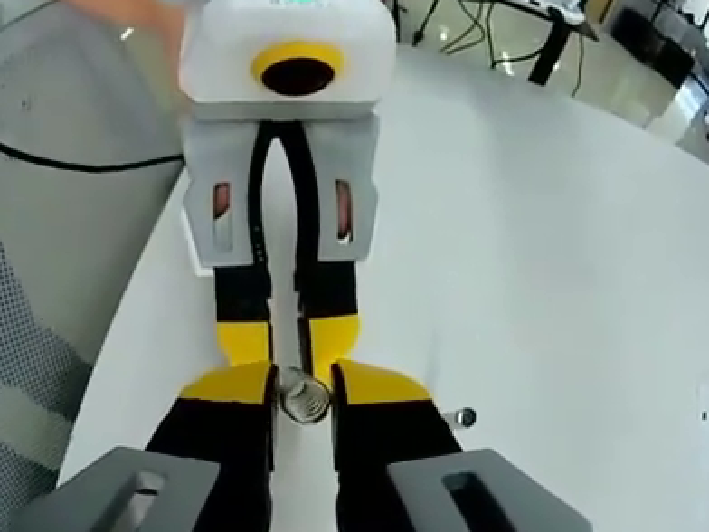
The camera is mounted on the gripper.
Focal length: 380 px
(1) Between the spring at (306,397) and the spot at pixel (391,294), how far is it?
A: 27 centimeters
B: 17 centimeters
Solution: B: 17 centimeters
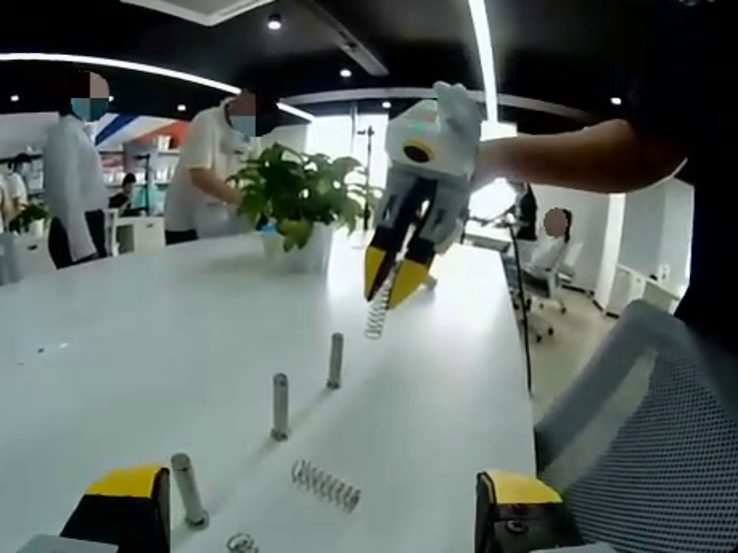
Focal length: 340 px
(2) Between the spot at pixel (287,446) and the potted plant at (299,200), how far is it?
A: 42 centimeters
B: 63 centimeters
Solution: B: 63 centimeters
